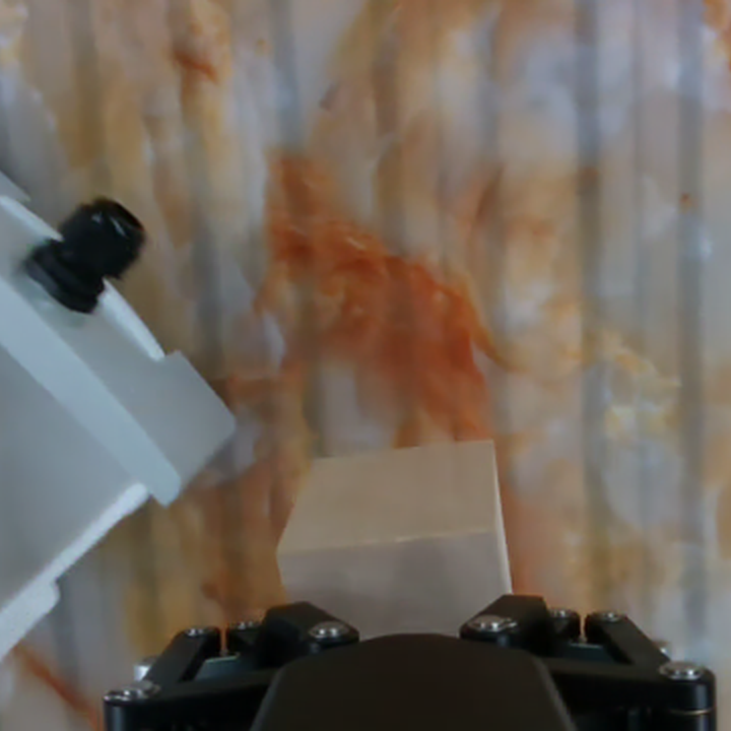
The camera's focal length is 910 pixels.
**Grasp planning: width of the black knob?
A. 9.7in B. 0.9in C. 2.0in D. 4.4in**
B. 0.9in

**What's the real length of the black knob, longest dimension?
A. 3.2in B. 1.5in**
B. 1.5in

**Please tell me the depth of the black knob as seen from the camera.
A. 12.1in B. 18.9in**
A. 12.1in

